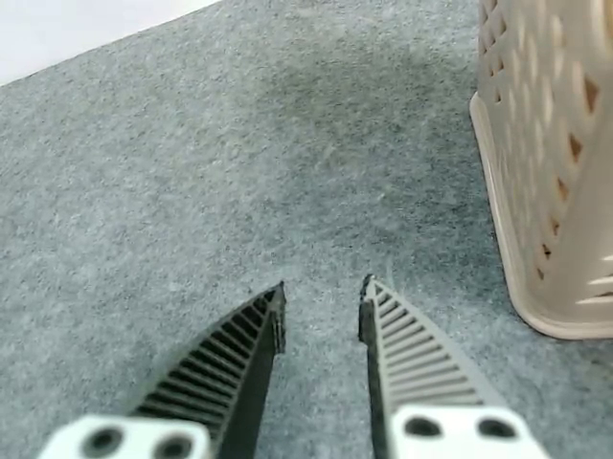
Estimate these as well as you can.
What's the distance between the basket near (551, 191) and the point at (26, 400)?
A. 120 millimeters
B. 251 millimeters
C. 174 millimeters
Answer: B
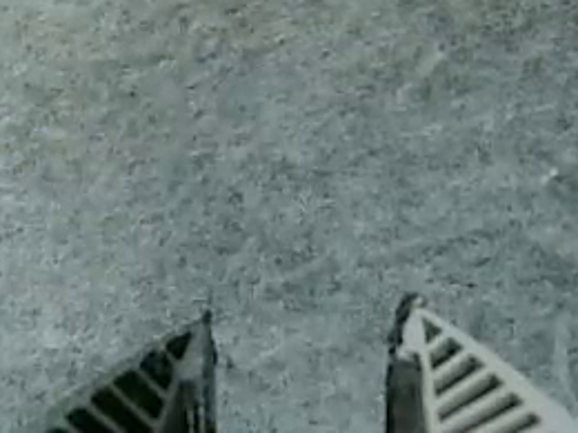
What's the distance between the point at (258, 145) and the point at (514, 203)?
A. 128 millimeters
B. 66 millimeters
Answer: B
